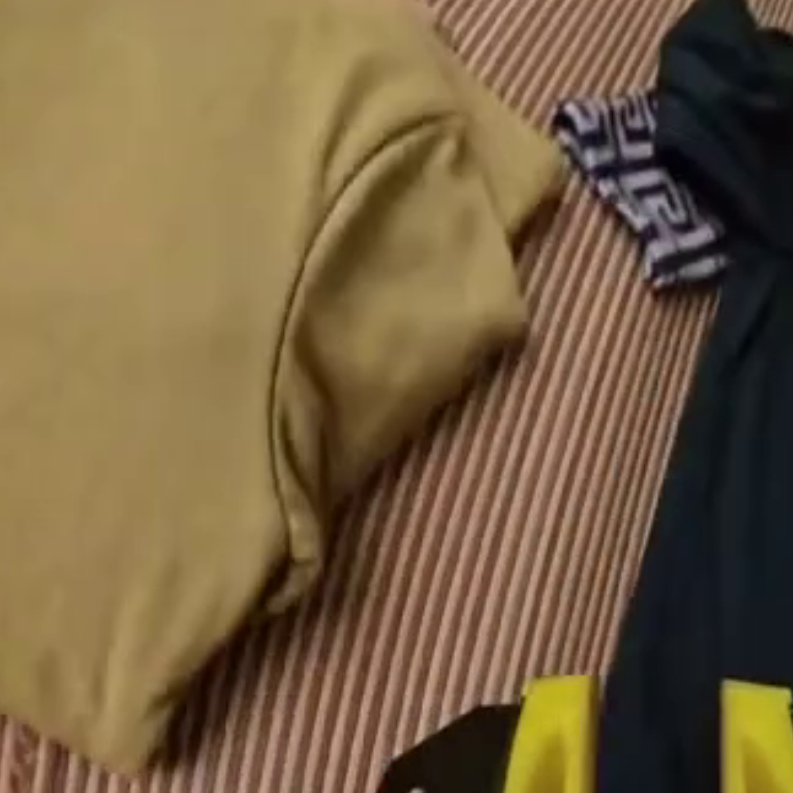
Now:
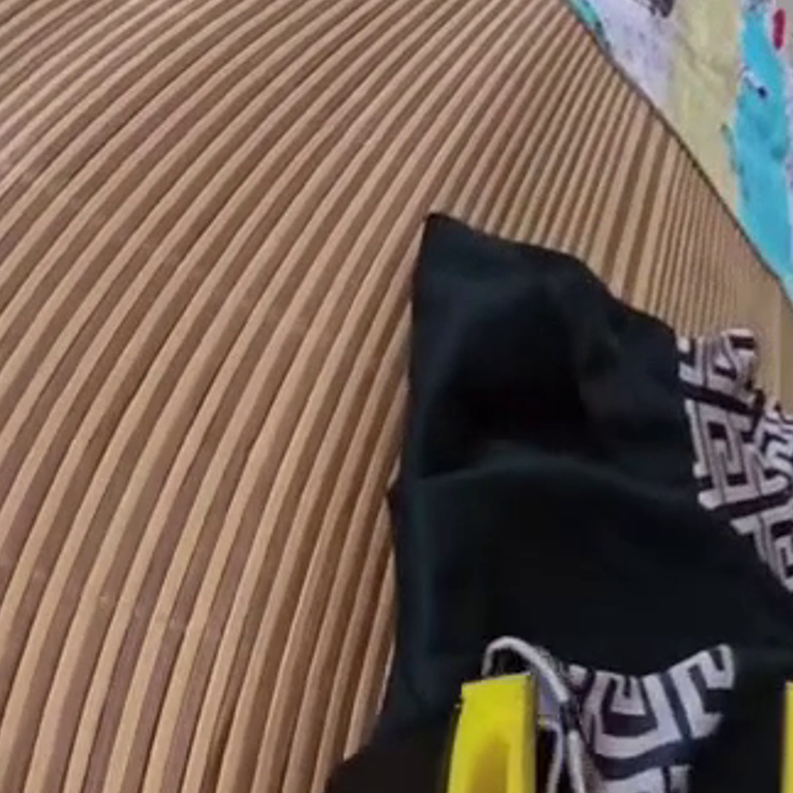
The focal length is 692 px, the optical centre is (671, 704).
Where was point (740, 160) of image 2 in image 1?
out of view
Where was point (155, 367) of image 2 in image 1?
[614, 77]
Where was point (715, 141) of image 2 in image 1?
out of view
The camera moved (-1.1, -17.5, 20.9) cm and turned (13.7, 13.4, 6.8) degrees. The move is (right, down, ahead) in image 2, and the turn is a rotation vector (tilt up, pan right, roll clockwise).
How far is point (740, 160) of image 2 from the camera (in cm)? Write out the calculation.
Same point in image 1: out of view, so can't triangulate
Depth ≈ 52.7 cm
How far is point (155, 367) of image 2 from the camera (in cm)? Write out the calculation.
Same point in image 1: (614, 77)
Lens distortion: too large to triangulate
Depth ≈ 13.6 cm
